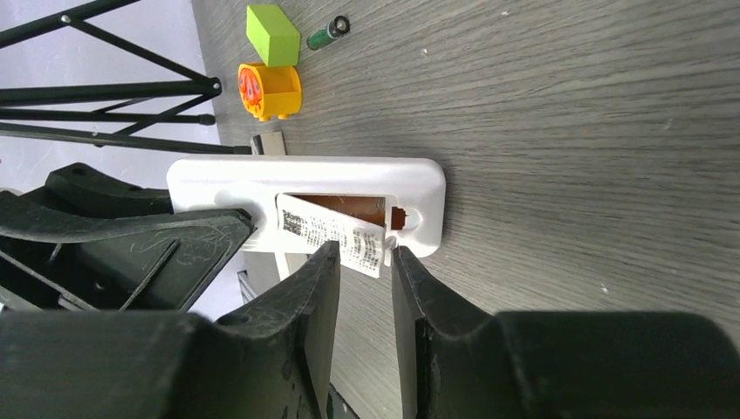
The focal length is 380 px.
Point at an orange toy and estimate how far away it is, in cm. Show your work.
Location: (270, 92)
Opposite edges: (270, 67), (270, 119)
Size in the image = 119 - 67 = 52 px
Physical size ~ 3.9 cm
Depth = focal length * physical size / size in the image = 380 * 3.9 / 52 = 28.5 cm
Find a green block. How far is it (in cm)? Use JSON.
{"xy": [273, 35], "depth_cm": 26.4}
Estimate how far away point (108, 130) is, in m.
0.474
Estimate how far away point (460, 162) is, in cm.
17.0
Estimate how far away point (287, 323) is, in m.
0.070
